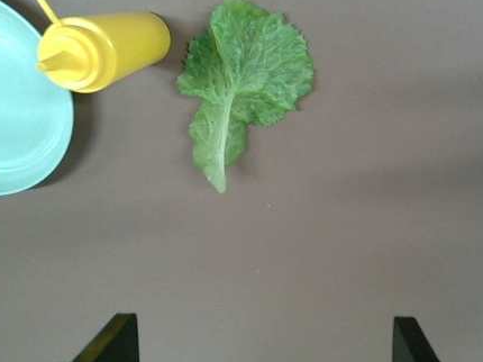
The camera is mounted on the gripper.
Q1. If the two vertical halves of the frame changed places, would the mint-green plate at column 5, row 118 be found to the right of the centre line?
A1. yes

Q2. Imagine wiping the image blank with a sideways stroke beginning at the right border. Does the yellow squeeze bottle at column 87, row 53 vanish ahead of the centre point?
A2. no

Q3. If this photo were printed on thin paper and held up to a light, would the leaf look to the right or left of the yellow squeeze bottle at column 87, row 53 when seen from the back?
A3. left

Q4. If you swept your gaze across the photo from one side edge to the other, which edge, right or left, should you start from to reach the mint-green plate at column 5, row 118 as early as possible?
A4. left

